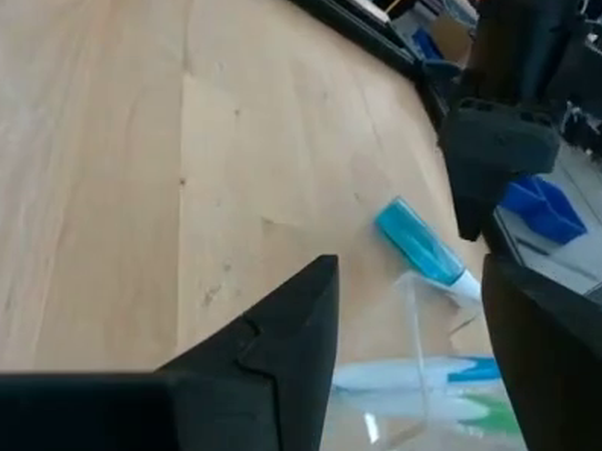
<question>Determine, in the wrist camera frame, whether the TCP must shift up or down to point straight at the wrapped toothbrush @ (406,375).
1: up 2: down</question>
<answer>2: down</answer>
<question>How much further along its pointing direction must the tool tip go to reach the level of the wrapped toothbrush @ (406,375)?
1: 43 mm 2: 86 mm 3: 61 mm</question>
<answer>3: 61 mm</answer>
